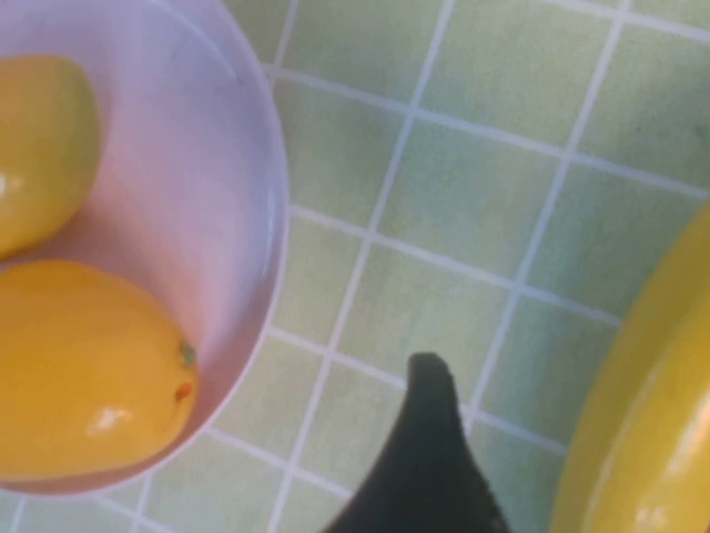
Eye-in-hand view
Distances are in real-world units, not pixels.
what is distance between the point at [404, 146] and the point at [50, 418] -> 136 mm
what is distance between the point at [59, 460] and the point at [443, 280] -> 126 mm
what is distance between the point at [631, 108] and the point at [171, 511] -> 205 mm
Tell me if the point at [50, 418] is beyond 90 mm from the camera. -> yes
distance from camera to the point at [443, 280]? -> 215 mm
What distance is the point at [171, 511] from the camera at? -> 246 mm
